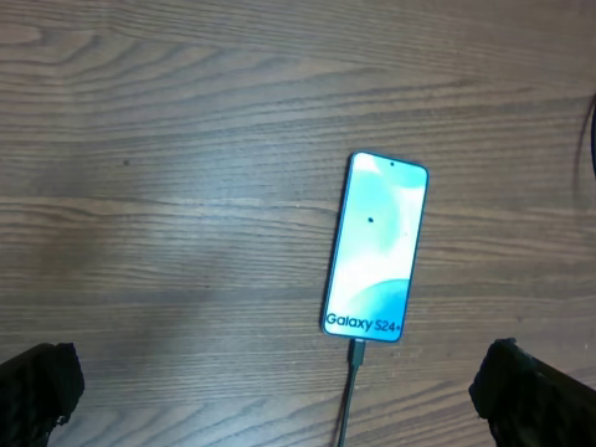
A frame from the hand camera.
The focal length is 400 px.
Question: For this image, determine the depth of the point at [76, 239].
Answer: Close to 11.2 in.

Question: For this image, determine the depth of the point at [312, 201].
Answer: Close to 13.5 in.

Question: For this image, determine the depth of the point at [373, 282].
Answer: Close to 13.9 in.

